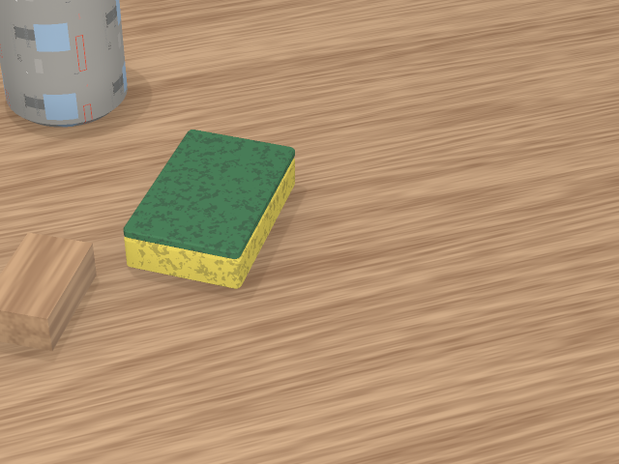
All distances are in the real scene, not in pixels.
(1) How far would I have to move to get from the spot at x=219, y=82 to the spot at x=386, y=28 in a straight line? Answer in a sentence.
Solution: The distance is about 148 mm.
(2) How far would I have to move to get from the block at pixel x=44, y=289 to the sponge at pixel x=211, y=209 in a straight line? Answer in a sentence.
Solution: The distance is about 113 mm.
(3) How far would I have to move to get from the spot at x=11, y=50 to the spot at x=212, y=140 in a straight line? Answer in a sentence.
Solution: The distance is about 152 mm.
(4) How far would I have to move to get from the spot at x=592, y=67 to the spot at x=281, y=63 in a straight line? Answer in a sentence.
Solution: The distance is about 230 mm.
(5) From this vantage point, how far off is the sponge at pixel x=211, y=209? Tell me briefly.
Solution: Depth: 798 mm.
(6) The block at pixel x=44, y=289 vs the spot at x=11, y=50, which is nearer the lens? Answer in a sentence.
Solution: The block at pixel x=44, y=289 is nearer the lens.
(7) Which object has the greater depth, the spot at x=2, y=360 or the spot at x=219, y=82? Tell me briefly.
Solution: Probably the spot at x=219, y=82.
